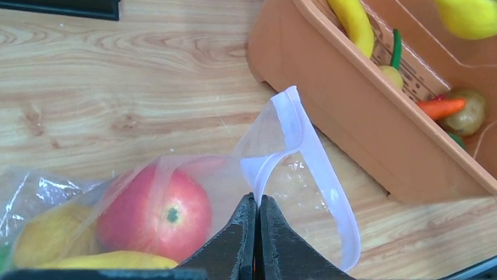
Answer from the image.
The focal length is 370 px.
If depth keying removed only the more distant of the banana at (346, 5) and the red apple, would the red apple stay in the picture?

yes

To make the banana as far from the camera as the red apple, which way would the banana need to move, toward the camera or away from the camera?

toward the camera

When the gripper slides sideways to push the banana, which side of the gripper trails, left or right, from the camera's view?

left

Looking through the back of a transparency of this image, is the banana on the left or right of the red apple?

left

Counting everything to the gripper's left as seen by the camera, is the red apple one of the things counted?

yes

